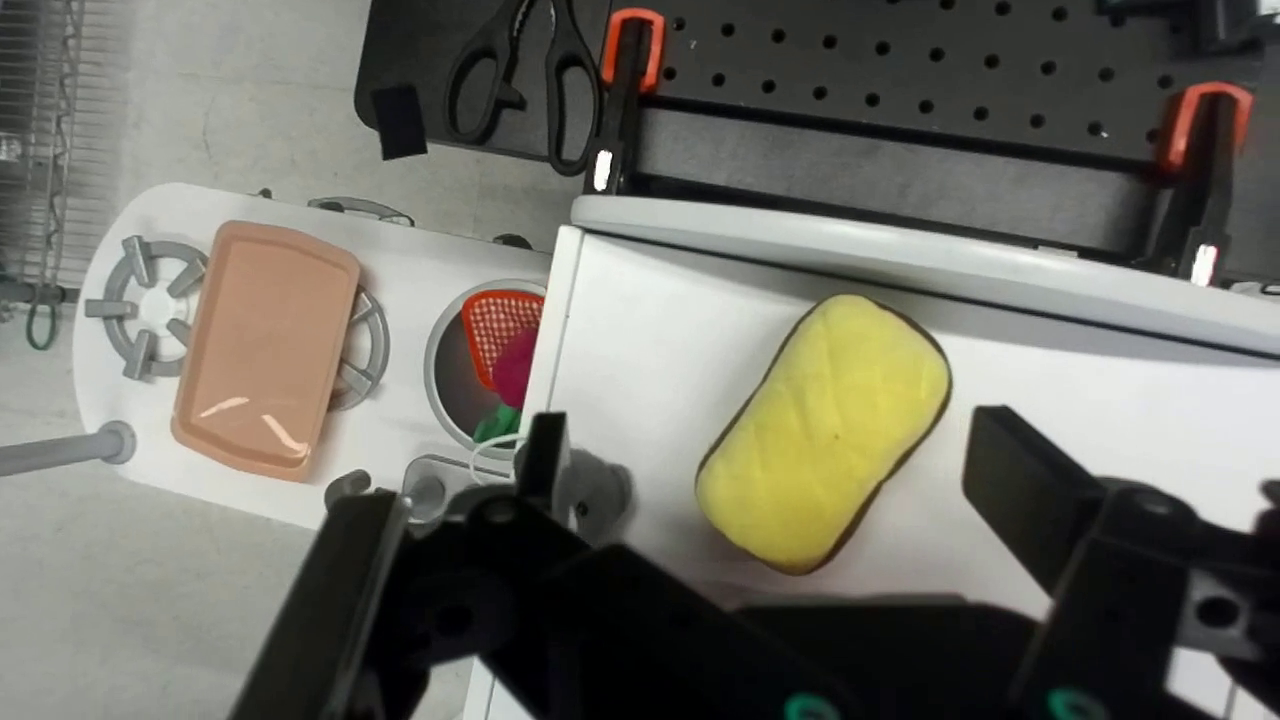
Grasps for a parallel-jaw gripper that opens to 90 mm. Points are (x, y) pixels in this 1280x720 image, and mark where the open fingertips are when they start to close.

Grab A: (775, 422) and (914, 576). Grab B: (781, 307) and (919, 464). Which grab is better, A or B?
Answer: B

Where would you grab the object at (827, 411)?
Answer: [[728, 363], [912, 492]]

